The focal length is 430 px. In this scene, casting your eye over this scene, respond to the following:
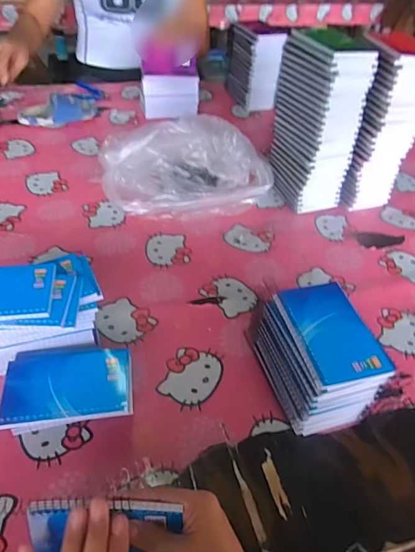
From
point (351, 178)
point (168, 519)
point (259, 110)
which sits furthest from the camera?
point (259, 110)

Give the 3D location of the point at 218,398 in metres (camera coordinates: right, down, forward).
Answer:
(0.014, 0.152, 0.535)

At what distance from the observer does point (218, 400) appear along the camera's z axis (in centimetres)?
53.4

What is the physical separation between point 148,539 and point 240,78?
1.11 metres

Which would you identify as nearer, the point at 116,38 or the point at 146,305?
the point at 146,305

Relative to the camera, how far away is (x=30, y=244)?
2.369 ft

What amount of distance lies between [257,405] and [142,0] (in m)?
1.09

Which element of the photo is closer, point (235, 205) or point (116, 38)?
point (235, 205)

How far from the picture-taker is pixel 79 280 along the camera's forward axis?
0.53 meters

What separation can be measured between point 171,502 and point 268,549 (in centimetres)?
12.4

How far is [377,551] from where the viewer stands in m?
0.43

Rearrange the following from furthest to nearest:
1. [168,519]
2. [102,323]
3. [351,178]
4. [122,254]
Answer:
[351,178], [122,254], [102,323], [168,519]

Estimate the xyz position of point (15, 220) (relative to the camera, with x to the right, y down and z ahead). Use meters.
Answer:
(-0.338, -0.098, 0.763)

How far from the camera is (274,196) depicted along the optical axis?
87.2 centimetres

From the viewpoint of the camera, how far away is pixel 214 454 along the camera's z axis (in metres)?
0.48

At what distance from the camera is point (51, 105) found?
103.0 centimetres

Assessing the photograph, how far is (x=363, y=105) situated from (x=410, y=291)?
32.1 centimetres

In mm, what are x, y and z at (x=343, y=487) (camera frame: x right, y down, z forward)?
(146, 227, 464)

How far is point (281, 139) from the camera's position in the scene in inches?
32.77

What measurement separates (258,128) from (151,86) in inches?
11.95

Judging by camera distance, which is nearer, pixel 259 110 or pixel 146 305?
pixel 146 305

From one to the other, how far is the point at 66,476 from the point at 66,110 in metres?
0.86

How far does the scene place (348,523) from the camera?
43.8 cm
